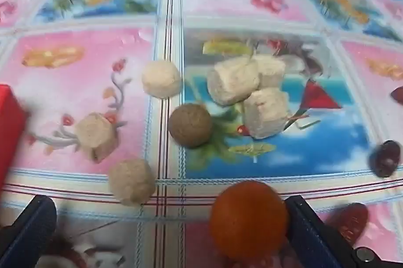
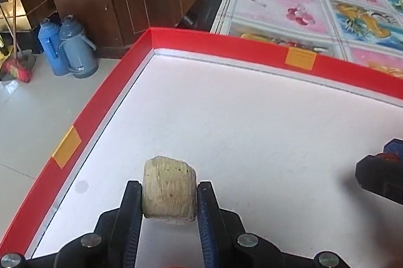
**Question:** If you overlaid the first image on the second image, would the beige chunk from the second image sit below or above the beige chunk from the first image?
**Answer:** below

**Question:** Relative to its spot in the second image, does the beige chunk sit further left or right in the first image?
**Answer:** right

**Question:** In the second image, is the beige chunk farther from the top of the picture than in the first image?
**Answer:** yes

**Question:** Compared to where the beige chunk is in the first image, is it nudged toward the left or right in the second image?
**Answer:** left

